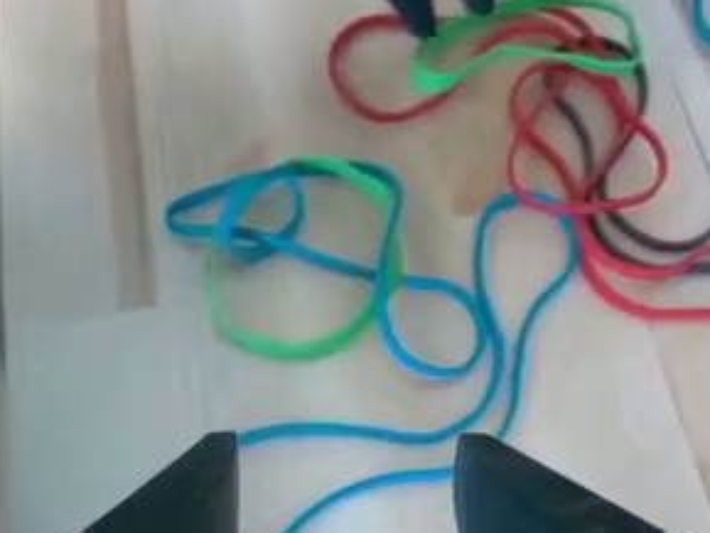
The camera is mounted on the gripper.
### Is the spot at <406, 431> less than 0.5 meters from the camera?
Yes

### dist the spot at <406, 431> to the spot at <244, 249> (metres)?
0.067 meters

### Range to the spot at <288, 276> (metres)?
0.225 meters

